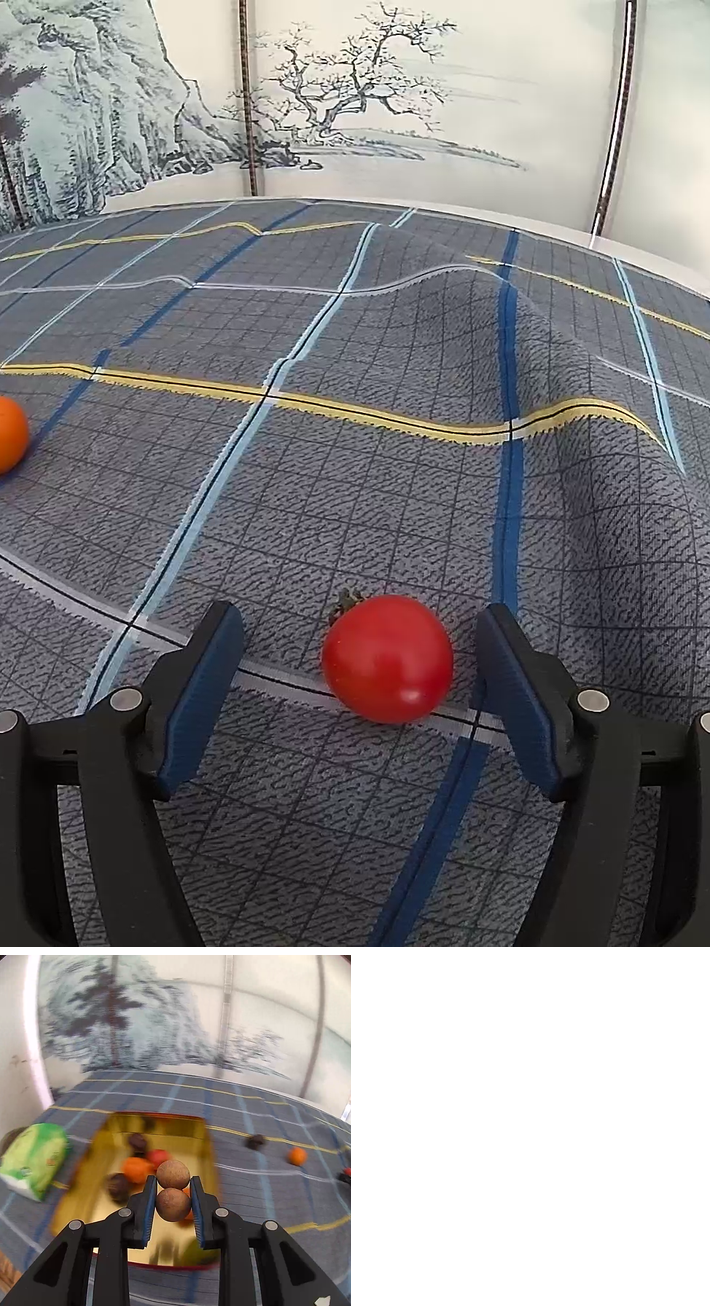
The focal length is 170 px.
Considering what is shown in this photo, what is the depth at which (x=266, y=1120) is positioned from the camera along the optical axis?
0.399 m

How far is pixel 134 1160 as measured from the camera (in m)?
0.222

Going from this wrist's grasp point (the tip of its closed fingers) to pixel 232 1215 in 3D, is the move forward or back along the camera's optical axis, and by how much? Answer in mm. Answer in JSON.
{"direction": "back", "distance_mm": 60}

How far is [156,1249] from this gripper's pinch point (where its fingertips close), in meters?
0.099

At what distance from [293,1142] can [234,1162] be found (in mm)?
192

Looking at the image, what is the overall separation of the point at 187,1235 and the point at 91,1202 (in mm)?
135

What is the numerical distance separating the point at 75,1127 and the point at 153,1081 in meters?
0.318

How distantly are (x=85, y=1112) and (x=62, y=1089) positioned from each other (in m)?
0.640

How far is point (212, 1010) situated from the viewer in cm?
56.5

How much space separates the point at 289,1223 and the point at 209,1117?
0.281 meters

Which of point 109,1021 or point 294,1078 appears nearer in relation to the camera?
point 109,1021

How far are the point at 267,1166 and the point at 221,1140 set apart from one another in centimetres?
10.3

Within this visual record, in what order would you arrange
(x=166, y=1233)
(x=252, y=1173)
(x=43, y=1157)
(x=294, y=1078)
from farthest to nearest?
1. (x=294, y=1078)
2. (x=252, y=1173)
3. (x=43, y=1157)
4. (x=166, y=1233)

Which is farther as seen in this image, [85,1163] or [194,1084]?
[194,1084]

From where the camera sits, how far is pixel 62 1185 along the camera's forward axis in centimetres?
20.6

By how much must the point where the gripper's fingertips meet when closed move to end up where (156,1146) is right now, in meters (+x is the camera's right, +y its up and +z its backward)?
(-0.032, 0.013, -0.163)

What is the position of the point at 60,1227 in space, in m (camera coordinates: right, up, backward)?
(-0.127, -0.105, -0.126)

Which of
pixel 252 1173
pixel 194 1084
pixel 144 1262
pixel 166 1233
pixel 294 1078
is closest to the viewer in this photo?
pixel 144 1262

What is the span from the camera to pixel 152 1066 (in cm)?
73.7

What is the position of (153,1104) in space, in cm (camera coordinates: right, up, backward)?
(-5.5, 6.8, -42.1)

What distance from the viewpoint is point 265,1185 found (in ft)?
0.758

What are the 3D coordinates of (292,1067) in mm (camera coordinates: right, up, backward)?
(582, 323, -632)

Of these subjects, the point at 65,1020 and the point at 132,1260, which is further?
the point at 65,1020

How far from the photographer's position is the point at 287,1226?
0.554 feet

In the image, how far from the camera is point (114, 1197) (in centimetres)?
19.0

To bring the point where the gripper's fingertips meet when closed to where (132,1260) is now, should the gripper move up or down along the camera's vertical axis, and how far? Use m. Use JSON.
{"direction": "down", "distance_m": 0.103}

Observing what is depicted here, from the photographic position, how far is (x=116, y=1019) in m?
0.588
